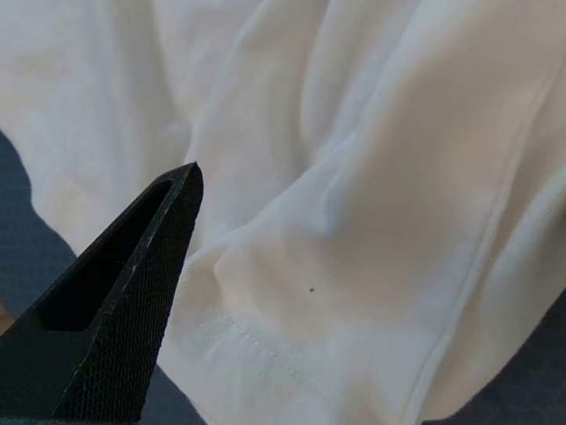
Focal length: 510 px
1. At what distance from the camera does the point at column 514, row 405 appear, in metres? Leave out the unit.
0.159
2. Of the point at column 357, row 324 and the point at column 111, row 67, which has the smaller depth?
point at column 357, row 324
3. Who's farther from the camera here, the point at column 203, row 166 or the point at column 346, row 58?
point at column 203, row 166
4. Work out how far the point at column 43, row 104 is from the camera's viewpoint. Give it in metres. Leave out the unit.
0.232
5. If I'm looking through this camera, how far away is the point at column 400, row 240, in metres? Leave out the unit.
0.142
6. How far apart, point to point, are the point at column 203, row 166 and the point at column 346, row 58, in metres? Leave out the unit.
0.061
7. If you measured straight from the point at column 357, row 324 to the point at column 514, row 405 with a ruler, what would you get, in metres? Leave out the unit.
0.060
